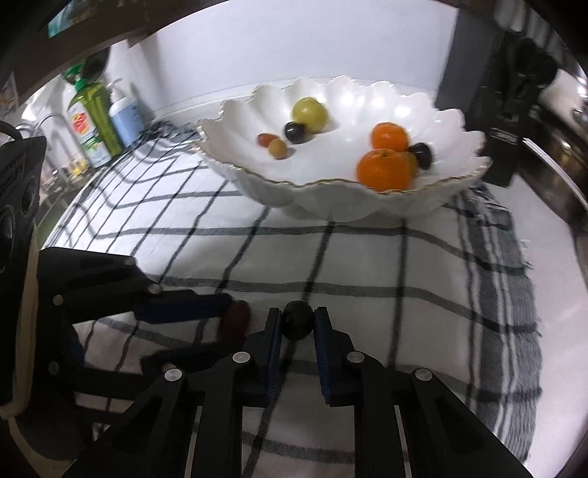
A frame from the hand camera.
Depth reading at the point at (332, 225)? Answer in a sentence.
The estimated depth of the point at (332, 225) from the camera is 17.8 cm.
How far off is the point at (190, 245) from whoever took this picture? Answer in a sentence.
The point at (190, 245) lies at roughly 18.4 cm from the camera.
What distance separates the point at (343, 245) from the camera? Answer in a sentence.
From the viewpoint of this photo, the point at (343, 245) is 16.6 cm away.
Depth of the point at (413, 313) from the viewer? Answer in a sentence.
The point at (413, 313) is at a depth of 12.9 cm.
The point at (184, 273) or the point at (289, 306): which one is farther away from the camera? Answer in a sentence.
Of the point at (184, 273) and the point at (289, 306), the one sitting further away is the point at (184, 273).
